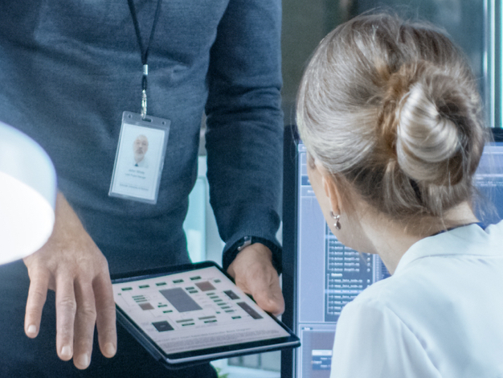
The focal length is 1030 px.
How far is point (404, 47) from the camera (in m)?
1.149
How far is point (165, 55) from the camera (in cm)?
148.6
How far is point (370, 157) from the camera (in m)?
1.136
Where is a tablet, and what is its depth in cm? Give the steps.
Position in the image: (194, 315)
Opposite edges: (111, 289), (298, 341)
Apparent size = √((298 - 111)² + (341 - 289)²) = 194 px
Actual size ≈ 23.6 cm
Distance from the camera = focal length · actual size / apparent size = 1030 · 23.6 / 194 = 125.3 cm
